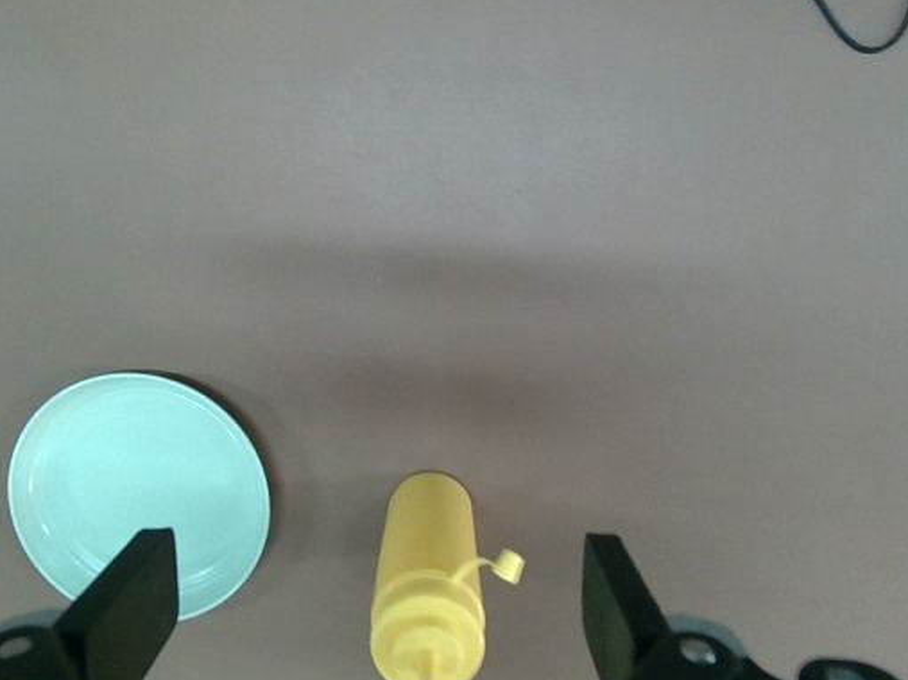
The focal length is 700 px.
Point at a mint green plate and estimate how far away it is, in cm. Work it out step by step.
Pixel: (128, 451)
Edges: (12, 467), (269, 516)
Apparent size = sqrt((269 - 12)^2 + (516 - 467)^2) = 262 px
True size: about 19.5 cm
Depth = focal length * true size / apparent size = 700 * 19.5 / 262 = 52.1 cm
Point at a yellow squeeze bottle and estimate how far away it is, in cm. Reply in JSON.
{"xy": [425, 639], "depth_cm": 36.0}
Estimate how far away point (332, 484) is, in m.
0.532
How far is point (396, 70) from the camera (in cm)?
48.5
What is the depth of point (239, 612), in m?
0.552
